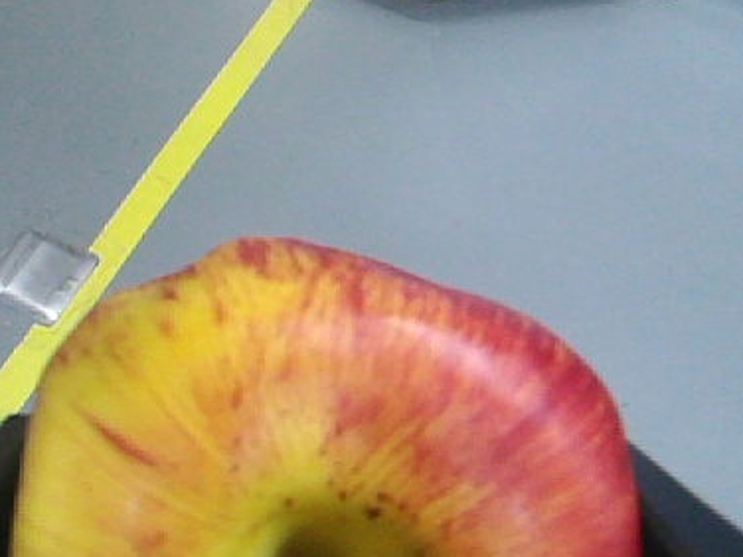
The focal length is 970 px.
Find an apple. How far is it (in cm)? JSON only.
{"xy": [329, 502], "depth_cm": 10.5}
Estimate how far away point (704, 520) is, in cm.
10.3
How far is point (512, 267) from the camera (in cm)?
130.4
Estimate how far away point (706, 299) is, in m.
1.277
